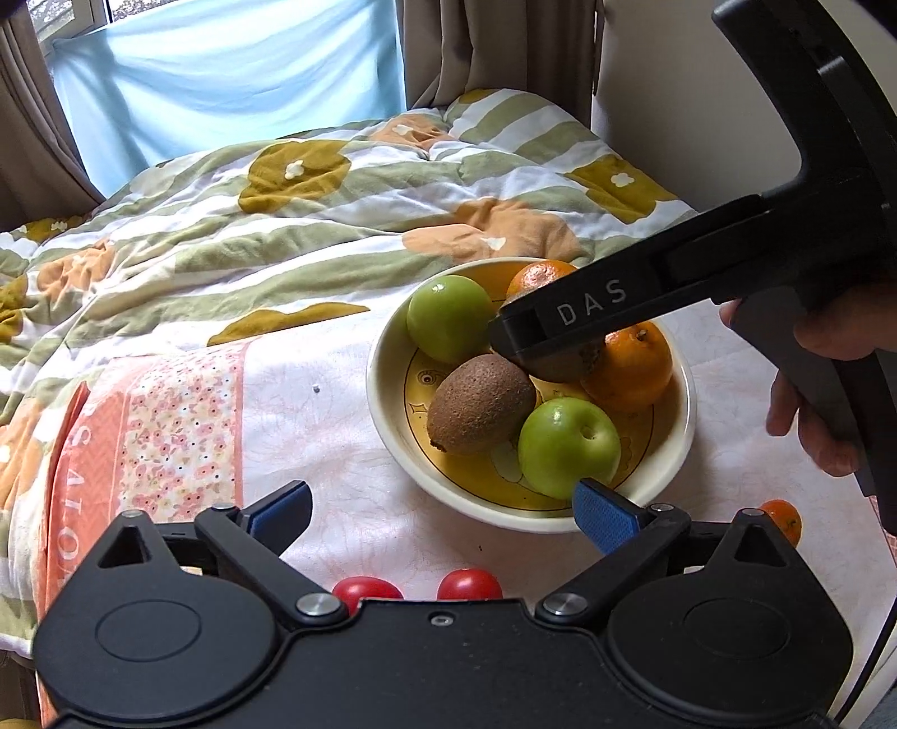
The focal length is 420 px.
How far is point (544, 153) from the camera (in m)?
0.86
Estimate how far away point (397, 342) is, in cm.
26.4
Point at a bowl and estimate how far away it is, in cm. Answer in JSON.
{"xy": [484, 487], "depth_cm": 22.4}
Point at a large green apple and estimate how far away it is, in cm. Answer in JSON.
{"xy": [568, 444], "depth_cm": 18.5}
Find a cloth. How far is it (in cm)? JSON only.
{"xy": [185, 77], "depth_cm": 85.3}
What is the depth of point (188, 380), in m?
0.28
